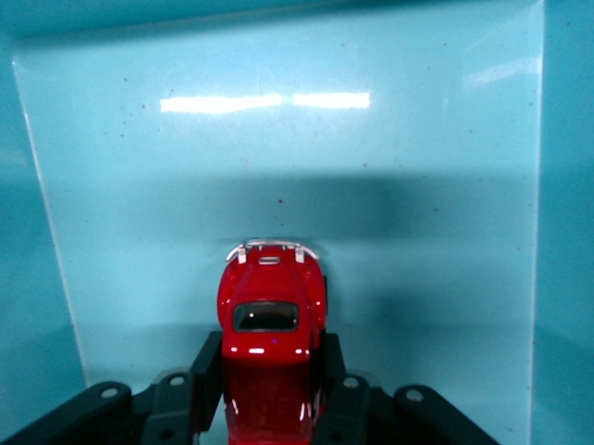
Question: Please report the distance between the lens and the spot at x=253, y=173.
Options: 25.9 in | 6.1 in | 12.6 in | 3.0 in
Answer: 6.1 in

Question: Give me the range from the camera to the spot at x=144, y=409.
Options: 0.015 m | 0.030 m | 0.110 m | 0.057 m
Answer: 0.110 m

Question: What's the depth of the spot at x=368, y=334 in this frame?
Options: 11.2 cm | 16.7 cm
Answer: 16.7 cm

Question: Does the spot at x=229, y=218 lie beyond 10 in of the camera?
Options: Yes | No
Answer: No

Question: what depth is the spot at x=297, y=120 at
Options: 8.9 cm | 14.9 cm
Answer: 14.9 cm

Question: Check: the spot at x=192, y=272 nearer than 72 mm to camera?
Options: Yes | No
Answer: No

